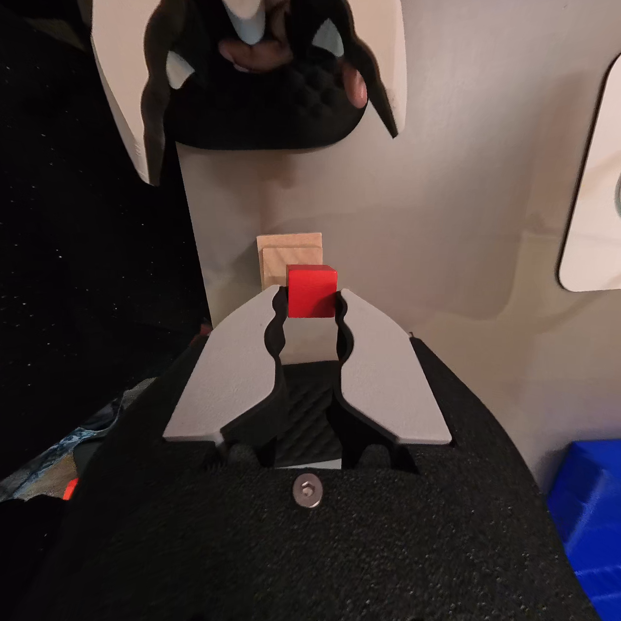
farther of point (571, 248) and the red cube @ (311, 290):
point (571, 248)
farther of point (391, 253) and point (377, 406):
point (391, 253)
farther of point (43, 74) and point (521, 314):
point (521, 314)
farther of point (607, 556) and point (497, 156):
point (607, 556)
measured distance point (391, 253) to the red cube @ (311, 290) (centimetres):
16.3
